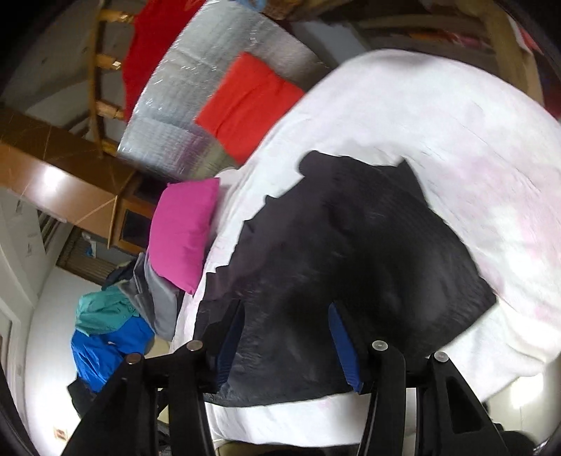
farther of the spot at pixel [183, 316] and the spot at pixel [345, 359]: The spot at pixel [183, 316]
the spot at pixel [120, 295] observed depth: 78.5 cm
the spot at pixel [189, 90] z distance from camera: 69.4 cm
